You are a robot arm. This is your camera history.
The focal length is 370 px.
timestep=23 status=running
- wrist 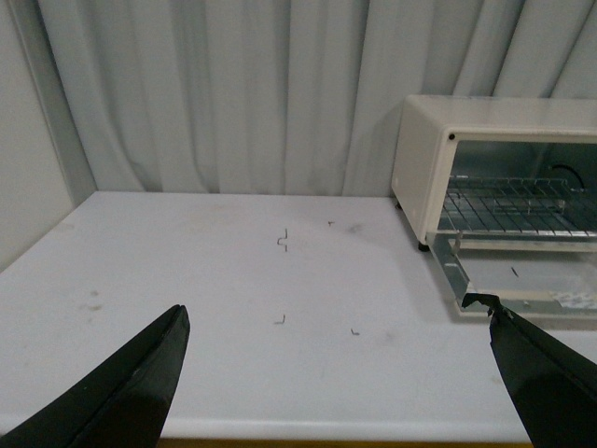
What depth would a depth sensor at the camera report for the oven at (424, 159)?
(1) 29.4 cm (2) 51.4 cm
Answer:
2
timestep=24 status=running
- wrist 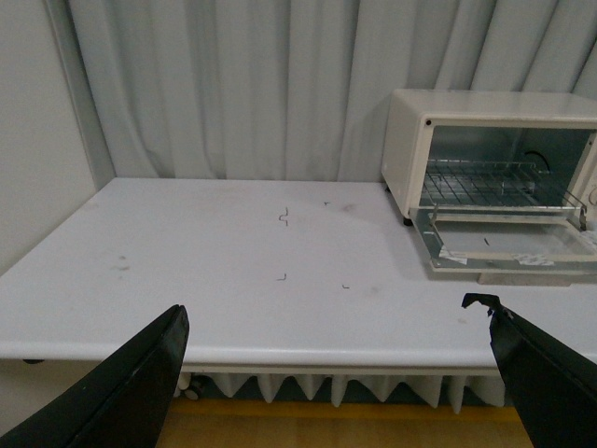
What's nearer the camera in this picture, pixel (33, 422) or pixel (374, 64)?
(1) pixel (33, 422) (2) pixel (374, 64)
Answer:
1
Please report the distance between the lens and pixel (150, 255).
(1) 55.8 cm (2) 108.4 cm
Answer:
1
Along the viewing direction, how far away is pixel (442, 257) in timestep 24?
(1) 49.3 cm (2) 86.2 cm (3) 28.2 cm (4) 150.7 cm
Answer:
1
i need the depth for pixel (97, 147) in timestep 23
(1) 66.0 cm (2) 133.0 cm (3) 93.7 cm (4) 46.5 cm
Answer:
1
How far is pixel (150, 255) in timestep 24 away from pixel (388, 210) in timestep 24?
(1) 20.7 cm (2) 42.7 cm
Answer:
2
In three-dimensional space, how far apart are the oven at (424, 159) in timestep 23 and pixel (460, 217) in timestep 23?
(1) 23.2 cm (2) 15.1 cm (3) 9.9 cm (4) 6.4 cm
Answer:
2
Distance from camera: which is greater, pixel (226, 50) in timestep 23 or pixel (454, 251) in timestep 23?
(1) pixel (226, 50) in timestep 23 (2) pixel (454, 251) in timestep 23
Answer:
1
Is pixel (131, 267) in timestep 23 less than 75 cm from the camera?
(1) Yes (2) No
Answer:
1
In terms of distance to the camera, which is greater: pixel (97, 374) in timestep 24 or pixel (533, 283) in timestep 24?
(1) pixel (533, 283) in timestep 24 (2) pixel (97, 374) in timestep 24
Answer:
1
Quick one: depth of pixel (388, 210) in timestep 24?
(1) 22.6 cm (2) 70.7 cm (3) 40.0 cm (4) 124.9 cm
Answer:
2
